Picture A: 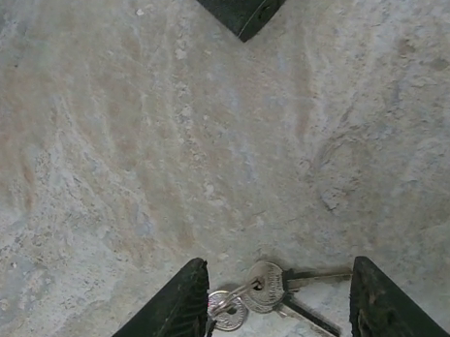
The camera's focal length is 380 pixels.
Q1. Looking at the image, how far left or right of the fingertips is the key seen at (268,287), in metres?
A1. 0.004 metres left

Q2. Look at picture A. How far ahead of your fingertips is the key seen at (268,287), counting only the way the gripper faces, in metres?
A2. 0.033 metres

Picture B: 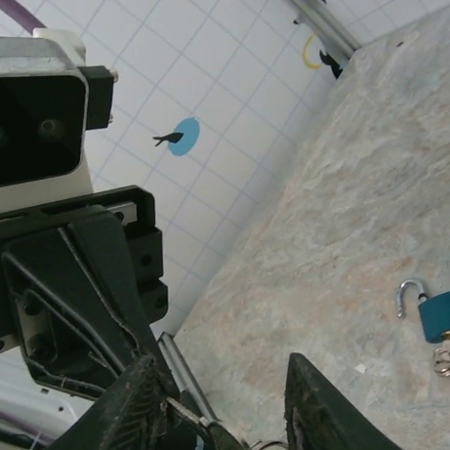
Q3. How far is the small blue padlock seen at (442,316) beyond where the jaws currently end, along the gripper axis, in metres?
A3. 0.185 metres

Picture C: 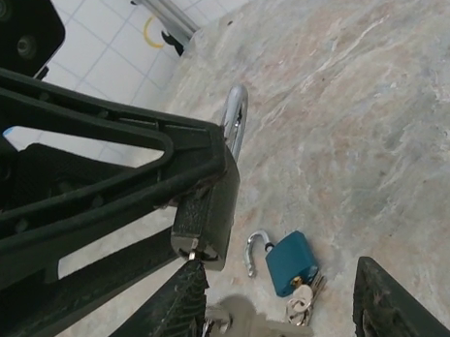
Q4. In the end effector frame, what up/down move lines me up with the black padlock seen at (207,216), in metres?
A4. 0.014 metres up

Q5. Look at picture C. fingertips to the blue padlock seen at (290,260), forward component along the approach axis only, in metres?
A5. 0.142 metres

